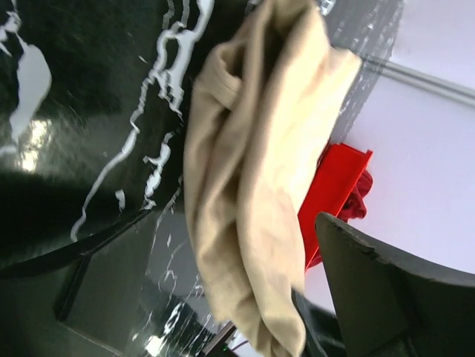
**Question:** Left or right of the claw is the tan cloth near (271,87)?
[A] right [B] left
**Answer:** A

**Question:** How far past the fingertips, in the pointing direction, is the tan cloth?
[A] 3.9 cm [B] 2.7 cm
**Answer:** A

